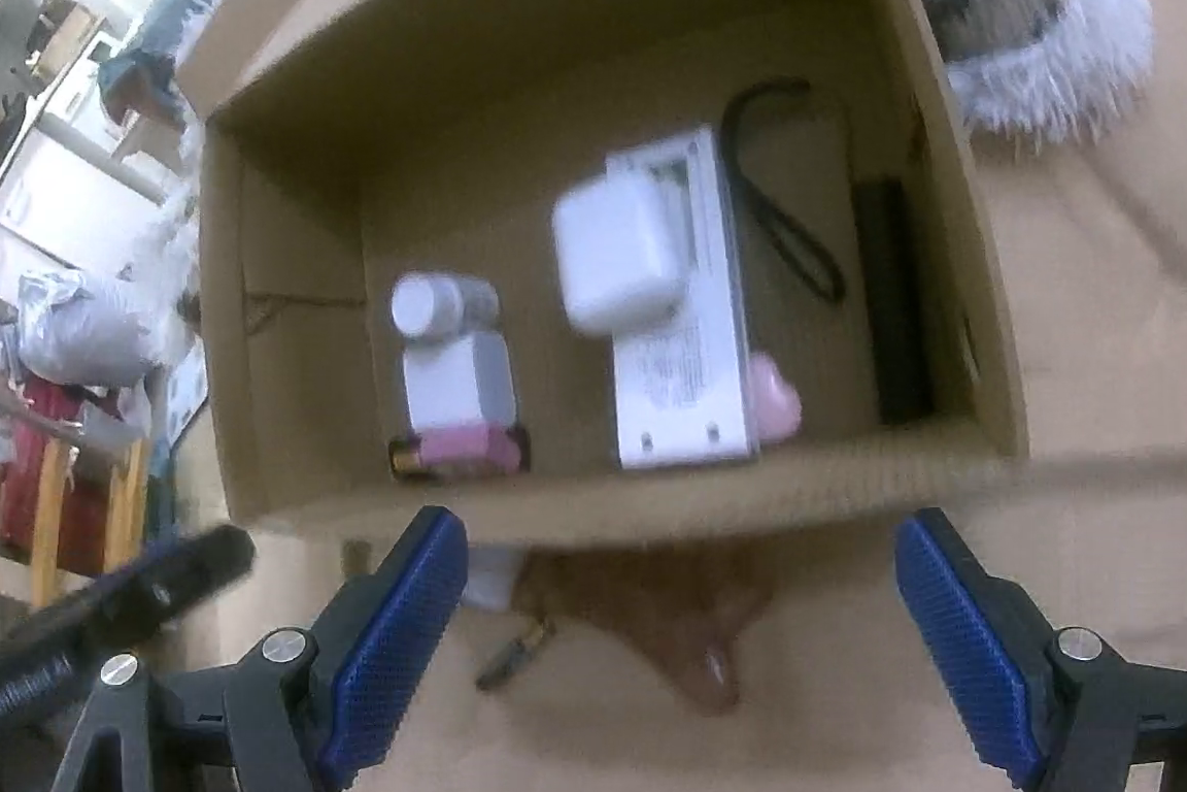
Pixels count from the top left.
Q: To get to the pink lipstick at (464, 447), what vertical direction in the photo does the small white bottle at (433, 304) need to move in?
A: Down.
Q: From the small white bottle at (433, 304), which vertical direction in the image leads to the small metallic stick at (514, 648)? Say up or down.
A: Down.
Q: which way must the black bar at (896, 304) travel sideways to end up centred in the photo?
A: Left.
